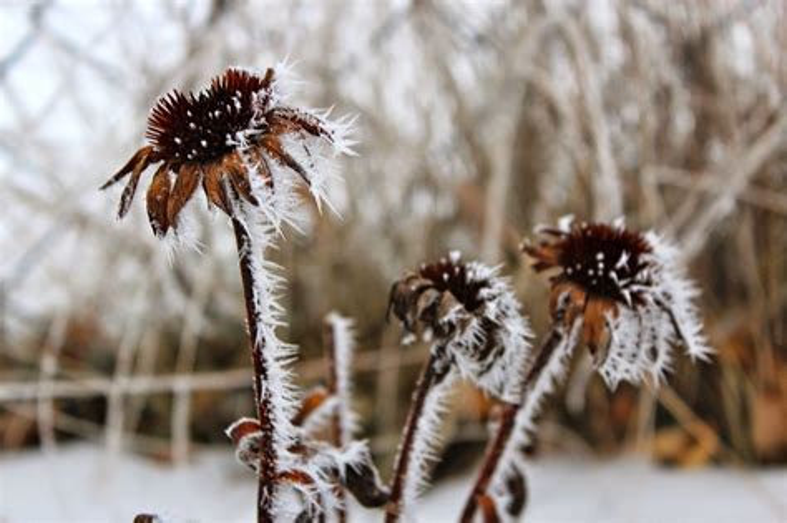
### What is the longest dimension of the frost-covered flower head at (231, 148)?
5.8cm

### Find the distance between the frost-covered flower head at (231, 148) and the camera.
34.5cm

